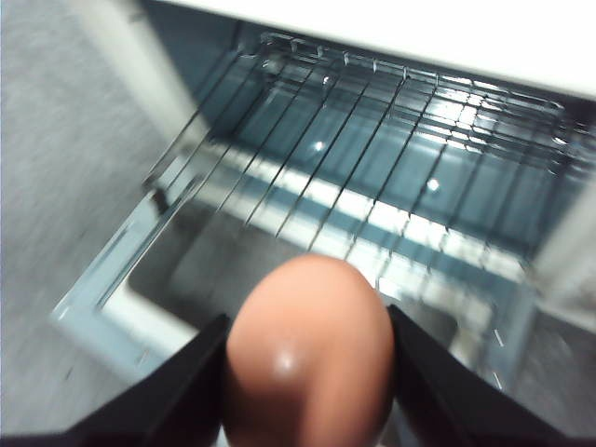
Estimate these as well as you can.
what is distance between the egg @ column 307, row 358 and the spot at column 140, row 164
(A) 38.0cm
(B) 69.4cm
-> (A) 38.0cm
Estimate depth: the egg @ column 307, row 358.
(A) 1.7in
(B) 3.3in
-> (B) 3.3in
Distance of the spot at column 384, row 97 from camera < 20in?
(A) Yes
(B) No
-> (A) Yes
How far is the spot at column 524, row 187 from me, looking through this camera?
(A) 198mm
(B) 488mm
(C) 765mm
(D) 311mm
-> (D) 311mm
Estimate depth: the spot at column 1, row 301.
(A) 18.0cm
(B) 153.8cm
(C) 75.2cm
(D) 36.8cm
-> (D) 36.8cm
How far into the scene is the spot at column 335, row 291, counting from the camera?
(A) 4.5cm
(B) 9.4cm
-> (B) 9.4cm
